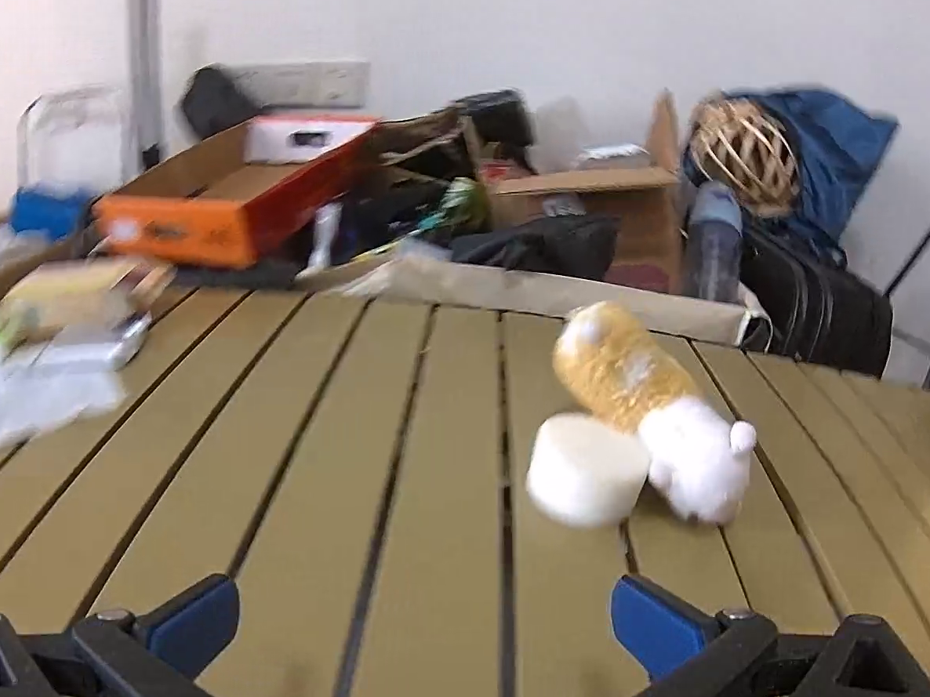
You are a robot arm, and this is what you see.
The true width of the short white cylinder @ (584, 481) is 2.3 in.
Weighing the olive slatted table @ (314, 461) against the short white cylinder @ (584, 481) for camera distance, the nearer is the short white cylinder.
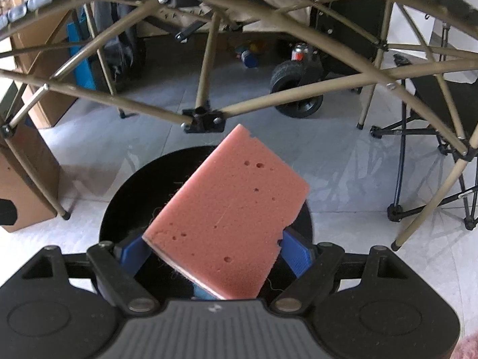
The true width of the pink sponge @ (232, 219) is 2.5 in.
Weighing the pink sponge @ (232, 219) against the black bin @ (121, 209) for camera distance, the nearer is the pink sponge.
